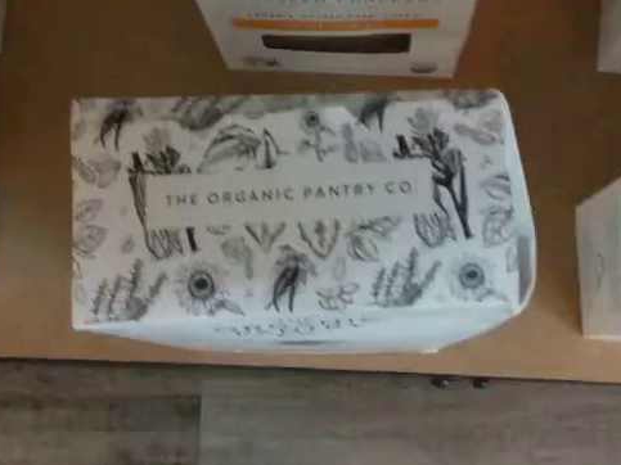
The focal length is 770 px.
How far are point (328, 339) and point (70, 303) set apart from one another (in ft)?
0.60

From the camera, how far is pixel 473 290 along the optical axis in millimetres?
203

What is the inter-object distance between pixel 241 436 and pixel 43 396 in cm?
12.0

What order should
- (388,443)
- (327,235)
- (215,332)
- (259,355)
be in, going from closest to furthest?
1. (327,235)
2. (215,332)
3. (259,355)
4. (388,443)

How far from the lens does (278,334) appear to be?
241mm

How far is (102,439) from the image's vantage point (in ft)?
1.48

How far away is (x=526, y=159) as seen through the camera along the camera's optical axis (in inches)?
15.68

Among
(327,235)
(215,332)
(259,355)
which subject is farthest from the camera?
(259,355)

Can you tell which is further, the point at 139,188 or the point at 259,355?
the point at 259,355

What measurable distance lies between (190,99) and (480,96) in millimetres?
79

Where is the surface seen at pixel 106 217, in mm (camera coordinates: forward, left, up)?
(209, 55, 4)

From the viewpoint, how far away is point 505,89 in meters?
0.41

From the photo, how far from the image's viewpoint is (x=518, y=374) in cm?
38.0

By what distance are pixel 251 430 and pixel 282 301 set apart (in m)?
0.26

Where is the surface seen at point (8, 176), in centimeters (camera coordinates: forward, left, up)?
(40.6, 15.8, 2.9)

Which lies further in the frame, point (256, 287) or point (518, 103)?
point (518, 103)

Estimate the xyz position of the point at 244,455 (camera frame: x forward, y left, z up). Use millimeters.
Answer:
(445, 38, -128)

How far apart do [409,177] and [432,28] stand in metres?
0.17

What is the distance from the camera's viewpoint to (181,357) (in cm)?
38.8

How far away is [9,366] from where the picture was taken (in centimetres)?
46.2

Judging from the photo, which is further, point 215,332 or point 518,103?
point 518,103

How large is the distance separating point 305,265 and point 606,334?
195 millimetres

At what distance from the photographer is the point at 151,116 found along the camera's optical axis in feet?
0.70
